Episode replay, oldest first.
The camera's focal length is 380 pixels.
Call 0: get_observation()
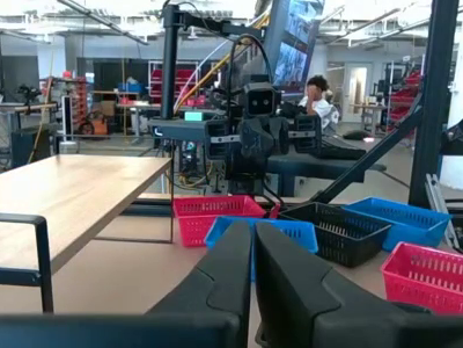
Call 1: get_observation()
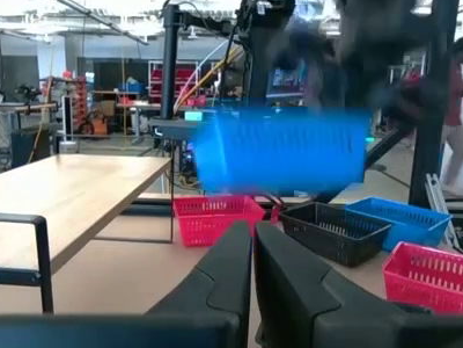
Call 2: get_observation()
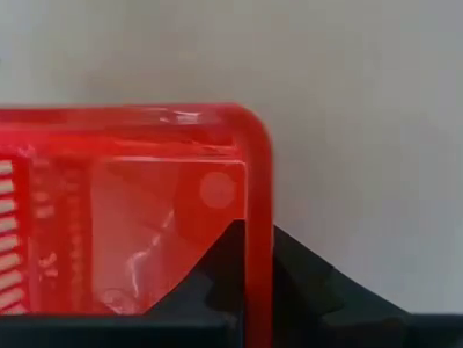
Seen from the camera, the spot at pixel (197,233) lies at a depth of 14.2 centimetres.
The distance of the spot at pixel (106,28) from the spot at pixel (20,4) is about 4.5 centimetres.
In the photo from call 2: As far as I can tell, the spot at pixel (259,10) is 13.9 centimetres from the camera.
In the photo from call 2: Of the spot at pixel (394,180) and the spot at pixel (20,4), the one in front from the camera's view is the spot at pixel (394,180).
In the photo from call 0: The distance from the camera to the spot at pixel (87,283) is 52.5 centimetres.
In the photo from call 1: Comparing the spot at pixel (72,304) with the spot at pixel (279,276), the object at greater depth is the spot at pixel (72,304).
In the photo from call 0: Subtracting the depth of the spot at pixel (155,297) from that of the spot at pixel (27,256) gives -25.6 centimetres.
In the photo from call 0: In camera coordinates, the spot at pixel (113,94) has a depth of 390.2 centimetres.
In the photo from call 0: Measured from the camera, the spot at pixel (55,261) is 26.0 centimetres away.
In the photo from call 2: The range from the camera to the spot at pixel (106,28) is 15.3 centimetres.
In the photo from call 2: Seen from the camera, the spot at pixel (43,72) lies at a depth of 16.1 centimetres.
